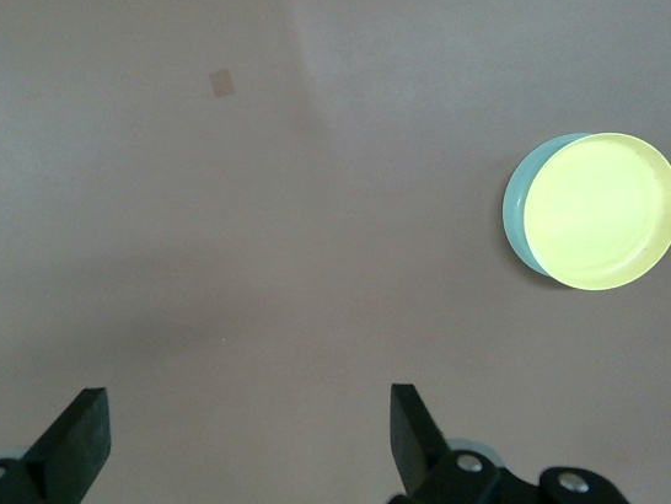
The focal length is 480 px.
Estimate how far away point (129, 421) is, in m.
0.62
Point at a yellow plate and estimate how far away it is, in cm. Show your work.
Position in the image: (599, 199)
Edge pixels: (597, 134), (597, 289)
Size in pixels = 289 - 134 = 155 px
True size: about 18.7 cm
Depth = focal length * true size / size in pixels = 480 * 18.7 / 155 = 57.9 cm
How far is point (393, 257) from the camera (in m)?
0.59
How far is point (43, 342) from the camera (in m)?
0.61
